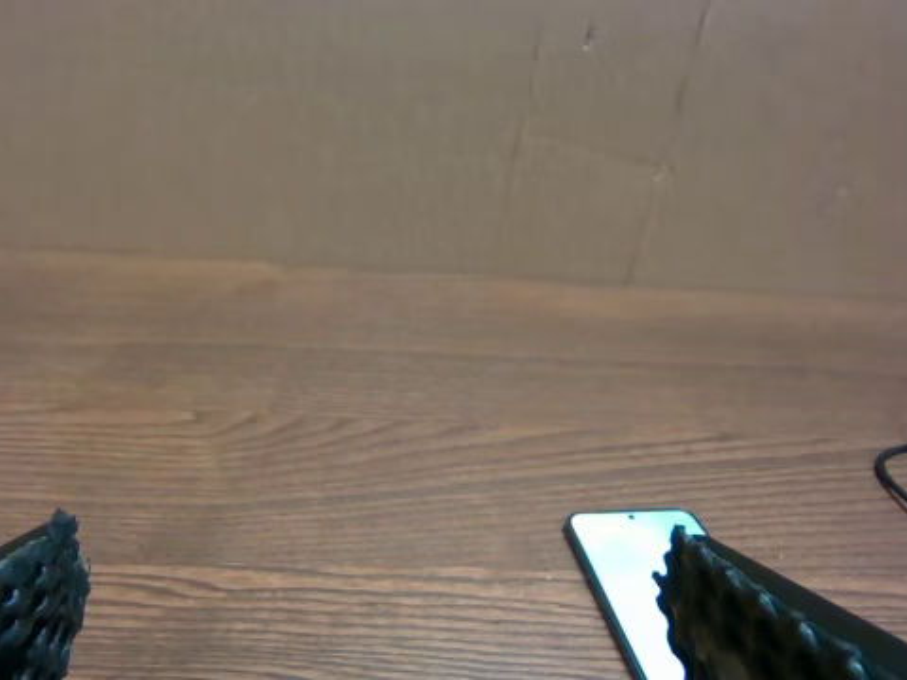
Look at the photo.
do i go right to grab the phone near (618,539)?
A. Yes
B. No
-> A. Yes
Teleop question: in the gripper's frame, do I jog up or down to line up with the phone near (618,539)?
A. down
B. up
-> A. down
